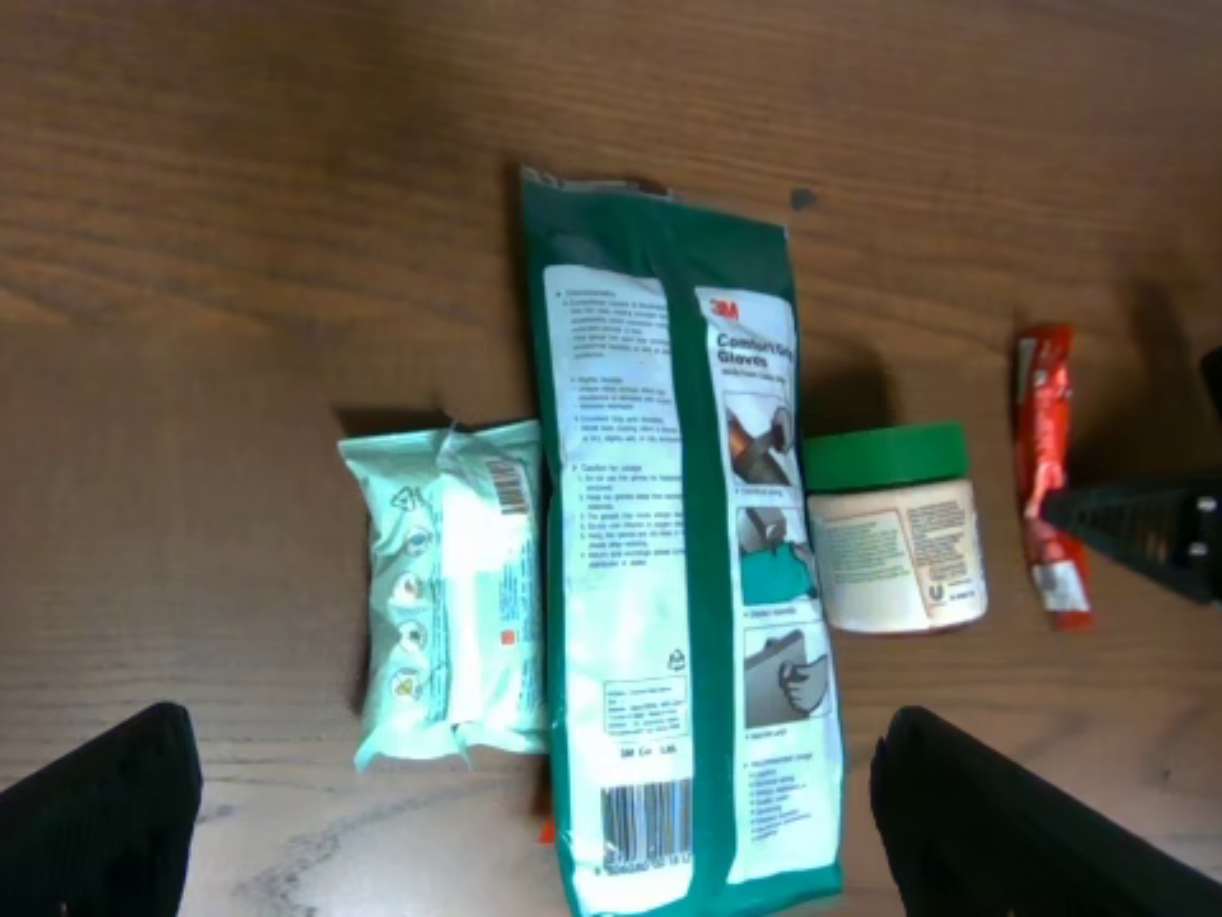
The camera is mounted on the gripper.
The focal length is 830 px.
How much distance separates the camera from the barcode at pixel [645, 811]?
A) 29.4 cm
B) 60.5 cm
A

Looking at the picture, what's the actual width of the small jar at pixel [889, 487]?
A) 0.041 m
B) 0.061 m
B

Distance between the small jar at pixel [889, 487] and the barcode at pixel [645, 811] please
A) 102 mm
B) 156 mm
B

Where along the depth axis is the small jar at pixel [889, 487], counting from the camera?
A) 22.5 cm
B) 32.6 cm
B

